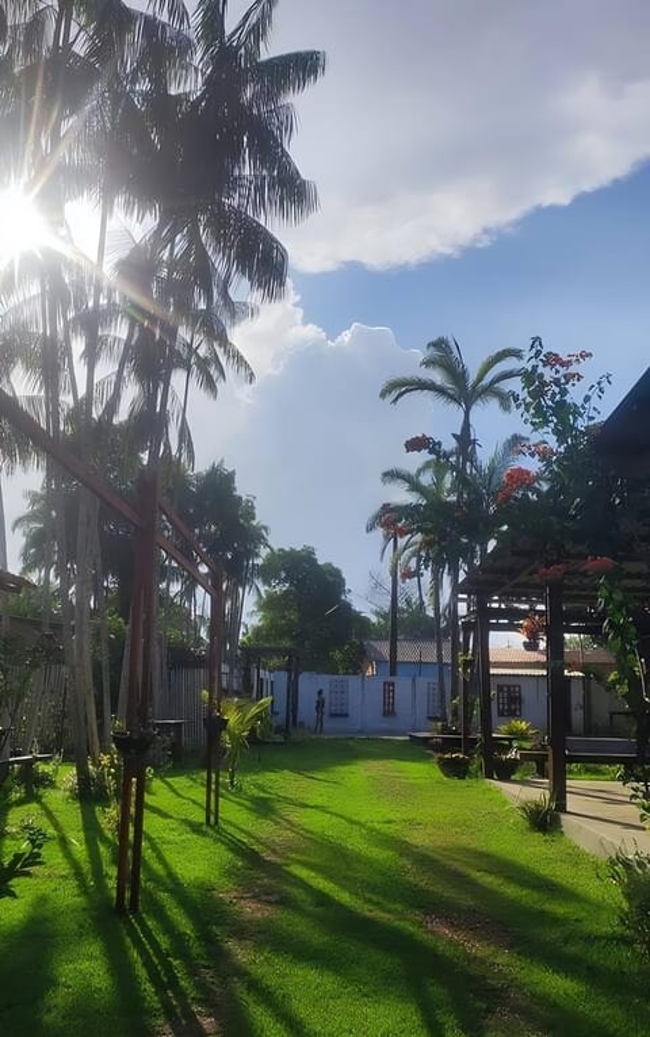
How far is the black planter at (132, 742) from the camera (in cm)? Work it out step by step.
Endpoints: (112, 740), (152, 739)
True size ≈ 23.0 cm
Size in pixels = √((152 − 112)² + (740 − 739)²) = 40 px
Focal length ≈ 930 px
Distance = focal length × true size / size in pixels = 930 × 23.0 / 40 = 534.8 cm
